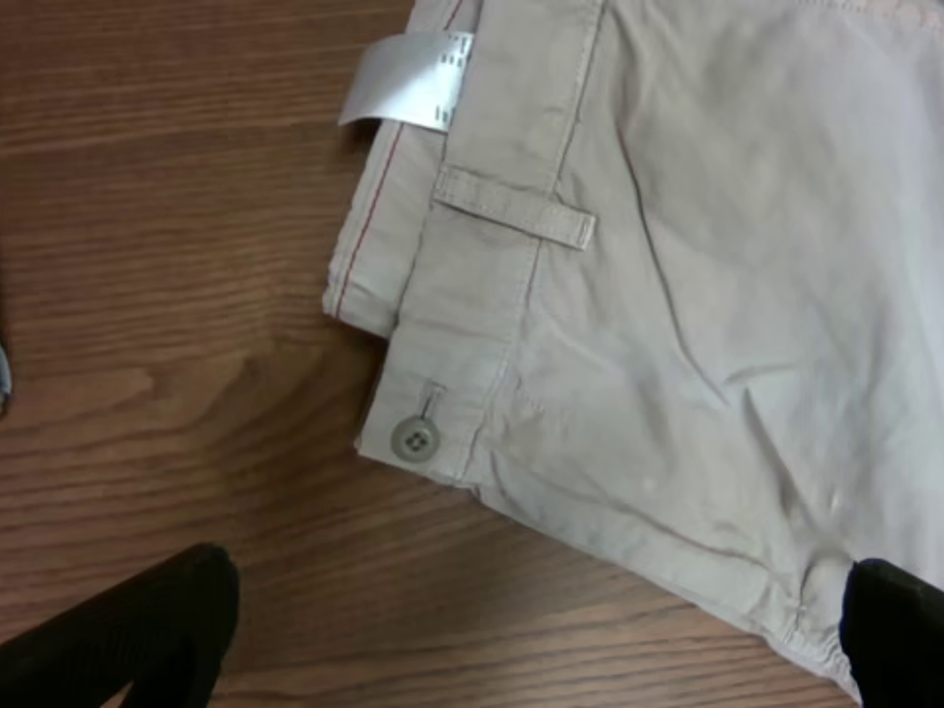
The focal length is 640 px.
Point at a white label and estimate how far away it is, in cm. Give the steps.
Location: (408, 85)
Edge pixels: (355, 75), (461, 82)
Apparent size = √((461 − 355)² + (82 − 75)²) = 106 px
True size ≈ 4.3 cm
Distance = focal length × true size ÷ apparent size = 640 × 4.3 ÷ 106 = 26.0 cm
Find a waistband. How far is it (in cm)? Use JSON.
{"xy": [486, 258], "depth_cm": 25.2}
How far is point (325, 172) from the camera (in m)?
0.26
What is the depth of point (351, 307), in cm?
24.9
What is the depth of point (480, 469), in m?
0.26
